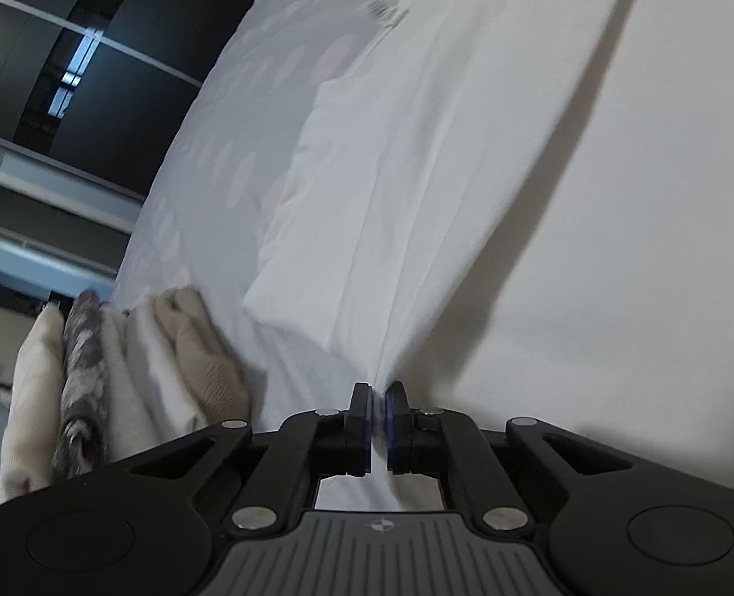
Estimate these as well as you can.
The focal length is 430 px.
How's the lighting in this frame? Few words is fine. Dim and soft, slightly grey
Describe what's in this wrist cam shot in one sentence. A black two-finger gripper is pinching a piece of white fabric above a pale surface, with a row of folded cloths in cream, grey and beige tones off to the left.
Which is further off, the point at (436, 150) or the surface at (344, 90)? The surface at (344, 90) is further.
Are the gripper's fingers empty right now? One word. No
